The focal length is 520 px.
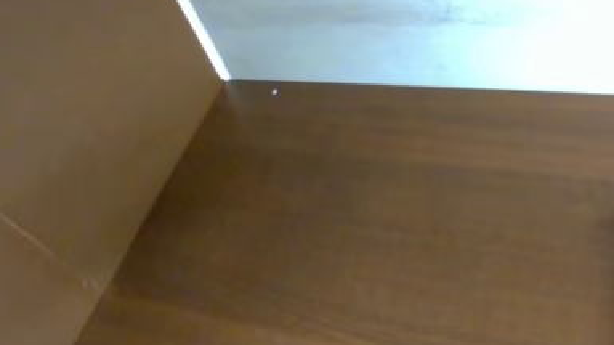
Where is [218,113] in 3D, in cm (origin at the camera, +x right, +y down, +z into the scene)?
(-14.7, -9.9, 91.4)

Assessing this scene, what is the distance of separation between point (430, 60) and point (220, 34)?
348mm

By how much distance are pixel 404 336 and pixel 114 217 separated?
17.22 inches

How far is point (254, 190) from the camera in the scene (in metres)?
0.777

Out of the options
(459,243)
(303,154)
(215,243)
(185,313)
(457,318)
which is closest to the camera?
(457,318)

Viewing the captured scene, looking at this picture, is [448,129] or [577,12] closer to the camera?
[577,12]

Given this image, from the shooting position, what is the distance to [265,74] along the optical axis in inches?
36.38

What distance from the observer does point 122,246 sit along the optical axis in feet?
2.530

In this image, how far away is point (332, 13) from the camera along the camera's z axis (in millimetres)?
769

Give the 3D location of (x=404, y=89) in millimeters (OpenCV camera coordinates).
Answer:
(154, -130, 816)

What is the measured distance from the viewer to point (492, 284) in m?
0.574

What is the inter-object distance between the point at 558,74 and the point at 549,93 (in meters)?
0.033

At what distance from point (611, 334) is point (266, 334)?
1.263 ft

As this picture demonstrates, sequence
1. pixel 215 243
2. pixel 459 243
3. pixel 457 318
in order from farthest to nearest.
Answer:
pixel 215 243 → pixel 459 243 → pixel 457 318

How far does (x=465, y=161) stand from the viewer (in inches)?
27.41

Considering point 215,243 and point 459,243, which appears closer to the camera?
point 459,243

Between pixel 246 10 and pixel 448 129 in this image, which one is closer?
pixel 448 129

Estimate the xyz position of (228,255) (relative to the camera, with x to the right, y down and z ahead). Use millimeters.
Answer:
(-105, 114, 716)

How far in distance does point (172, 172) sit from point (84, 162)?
164 millimetres

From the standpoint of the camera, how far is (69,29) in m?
0.683

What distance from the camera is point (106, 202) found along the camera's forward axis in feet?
2.437

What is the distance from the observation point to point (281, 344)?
609 mm

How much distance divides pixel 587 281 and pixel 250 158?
504 millimetres
